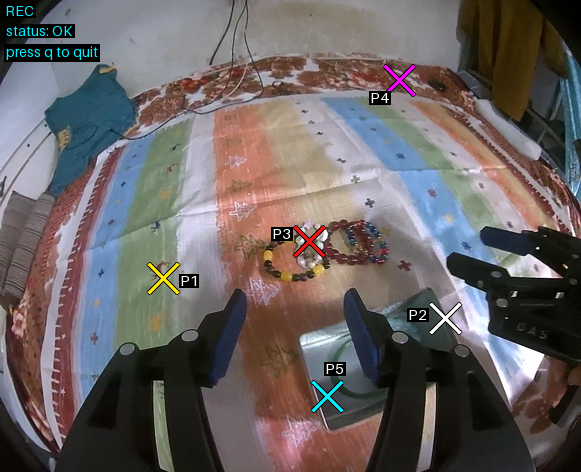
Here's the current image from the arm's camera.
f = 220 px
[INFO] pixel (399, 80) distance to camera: 68.6 cm
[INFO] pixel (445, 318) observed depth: 17.0 cm
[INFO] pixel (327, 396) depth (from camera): 18.5 cm
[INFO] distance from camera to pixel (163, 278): 26.4 cm
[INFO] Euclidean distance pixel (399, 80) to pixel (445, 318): 95.0 cm
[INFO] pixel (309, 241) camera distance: 29.8 cm
